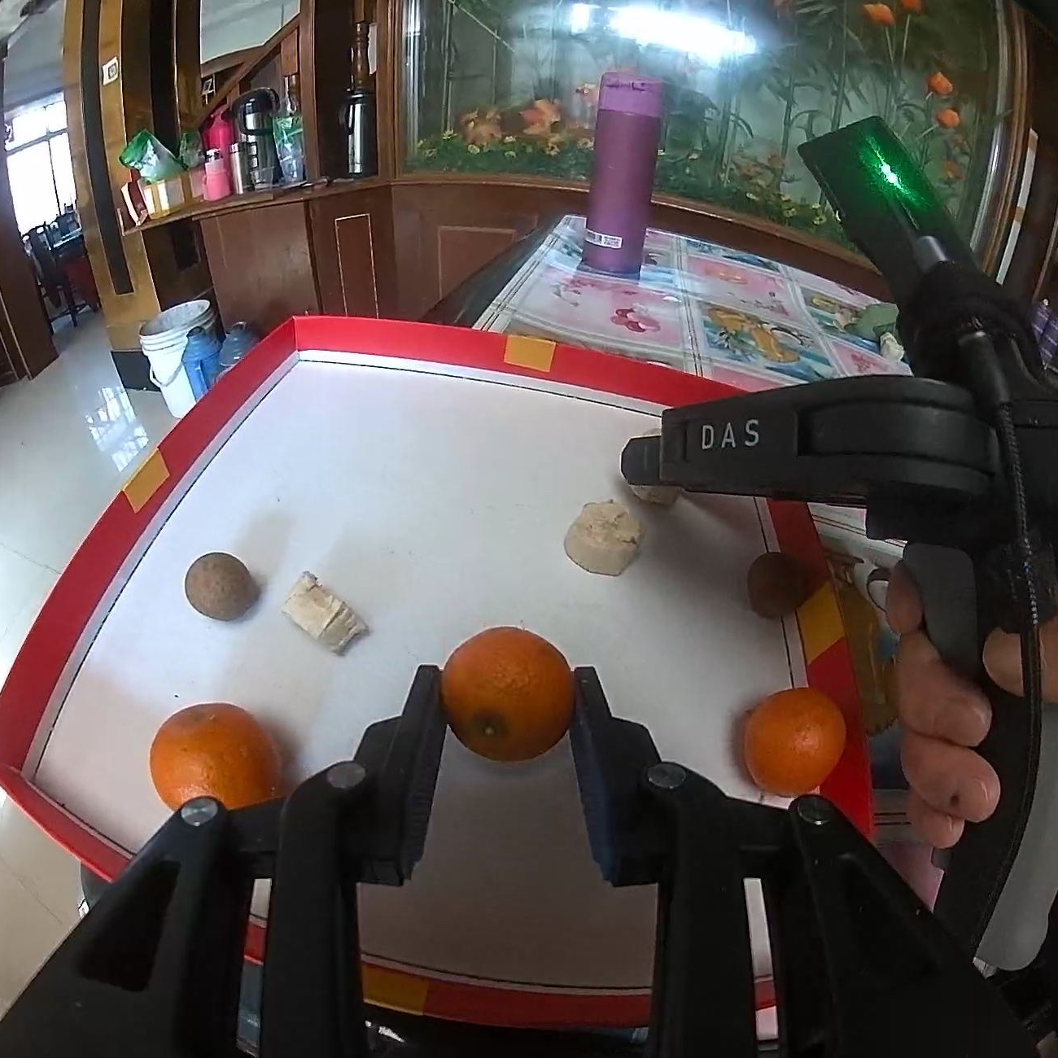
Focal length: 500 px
(1) If I'm looking through this camera, how far away is the pale wedge seen at (325, 623) in centimetres? Return JSON.
Solution: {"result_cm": 13.3}
(2) The tan chunk seen at (604, 538) width in centimetres? Return JSON.
Solution: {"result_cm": 2.5}
(3) Which has the lower depth value, the tan chunk seen at (604, 538) or the red-rimmed white tray seen at (220, 424)? Return JSON.
Solution: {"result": "tan chunk"}
